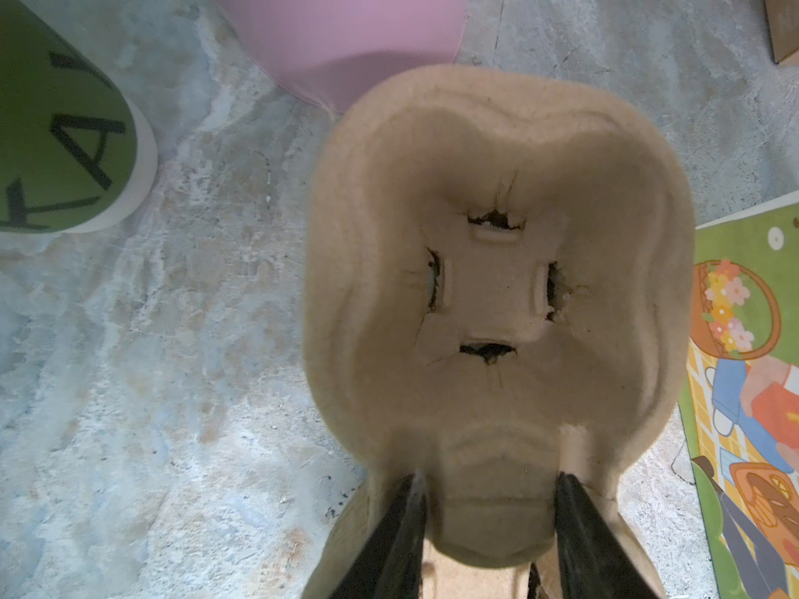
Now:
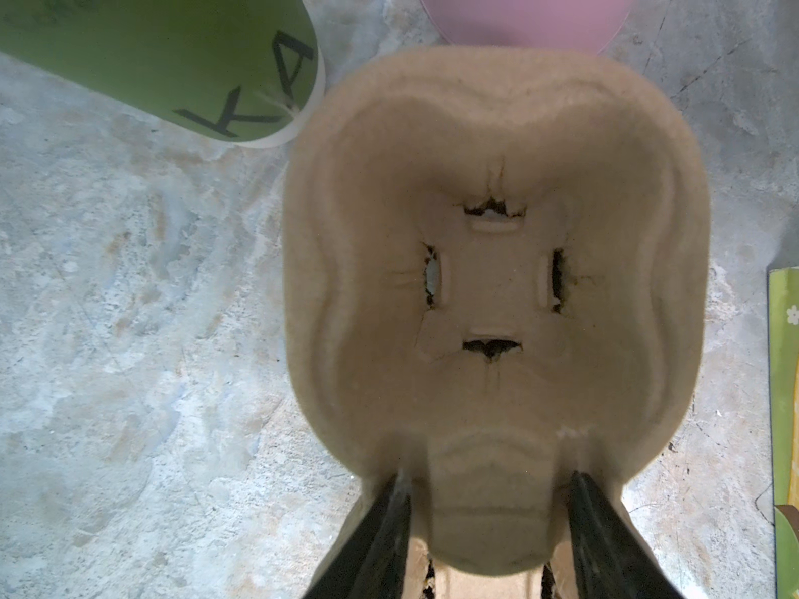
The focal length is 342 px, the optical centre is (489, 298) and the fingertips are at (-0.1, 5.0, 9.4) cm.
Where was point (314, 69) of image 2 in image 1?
[132, 141]
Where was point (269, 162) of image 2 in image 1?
[107, 243]
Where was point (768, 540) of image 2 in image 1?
[691, 498]
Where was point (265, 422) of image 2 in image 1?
[151, 522]
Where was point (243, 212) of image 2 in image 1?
[85, 302]
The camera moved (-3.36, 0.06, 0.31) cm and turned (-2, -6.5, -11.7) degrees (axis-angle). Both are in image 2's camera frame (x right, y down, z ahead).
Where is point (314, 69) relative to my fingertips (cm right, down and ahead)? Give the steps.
Match in image 1: (132, 141)
Lens distortion: small
Without the rotation = (132, 141) rotated by (2, 6.5, 11.7) degrees = (235, 82)
Parallax in x = 235 - 314 = -79 px
Pixels from centre = 235 - 489 = -254 px
Depth = (focal length * move right - pixels from centre * move ahead) / parallax = (342 * (-3.36) - (-254) * 0.31) / (-79) = (-1149.12 - (-78.74)) / (-79) = -1070.38 / (-79) = 13.5 cm
Right of the camera ~ -7.0 cm
Down from the camera ~ -8.5 cm
From the fingertips = (right, down, depth) - fingertips = (-7.0, -8.5, 13.5) - (-0.1, 5.0, 9.4) = (-6.9, -13.5, 4.1) cm
Between the fingers? no
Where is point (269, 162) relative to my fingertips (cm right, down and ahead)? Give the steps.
Match in image 1: (107, 243)
Lens distortion: small
Without the rotation = (107, 243) rotated by (2, 6.5, 11.7) degrees = (199, 172)
Parallax in x = 199 - 269 = -70 px
Pixels from centre = 199 - 489 = -290 px
Depth = (focal length * move right - pixels from centre * move ahead) / parallax = (342 * (-3.36) - (-290) * 0.31) / (-70) = (-1149.12 - (-89.9)) / (-70) = -1059.22 / (-70) = 15.1 cm
Right of the camera ~ -9.8 cm
Down from the camera ~ -5.7 cm
From the fingertips = (right, down, depth) - fingertips = (-9.8, -5.7, 15.1) - (-0.1, 5.0, 9.4) = (-9.7, -10.7, 5.7) cm
Between the fingers? no
